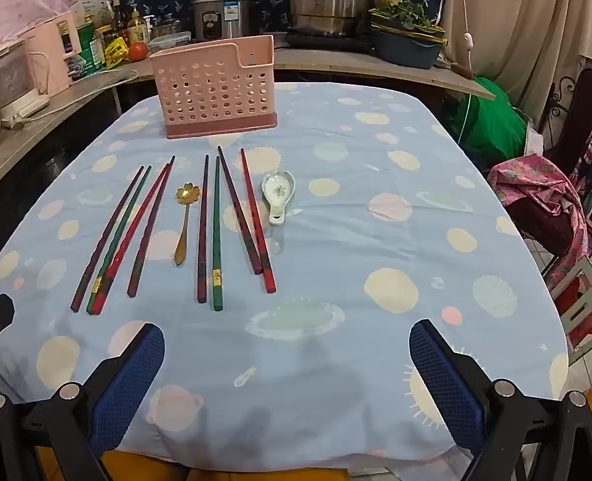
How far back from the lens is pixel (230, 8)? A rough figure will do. Approx. 78cm.
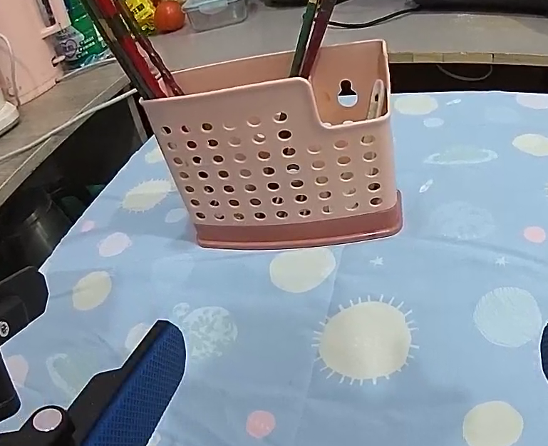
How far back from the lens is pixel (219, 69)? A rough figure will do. Approx. 35cm.
